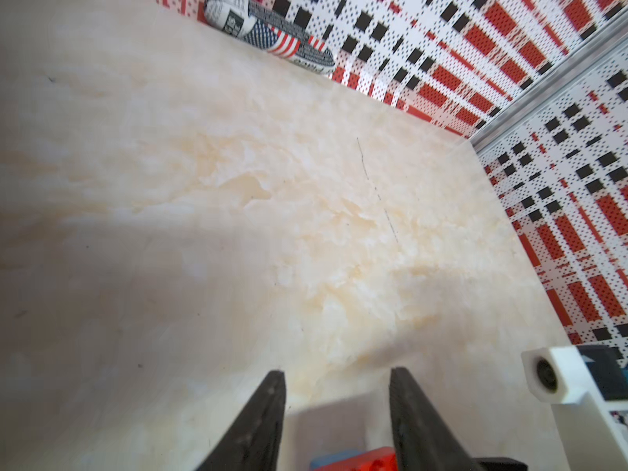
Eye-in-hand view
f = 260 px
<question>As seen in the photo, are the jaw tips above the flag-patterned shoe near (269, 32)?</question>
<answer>no</answer>
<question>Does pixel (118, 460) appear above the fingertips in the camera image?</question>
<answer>no</answer>
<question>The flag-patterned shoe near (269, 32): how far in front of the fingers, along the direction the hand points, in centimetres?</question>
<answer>roughly 30.7 cm</answer>
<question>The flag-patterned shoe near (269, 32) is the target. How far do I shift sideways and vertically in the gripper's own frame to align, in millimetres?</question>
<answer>left: 77 mm / up: 143 mm</answer>
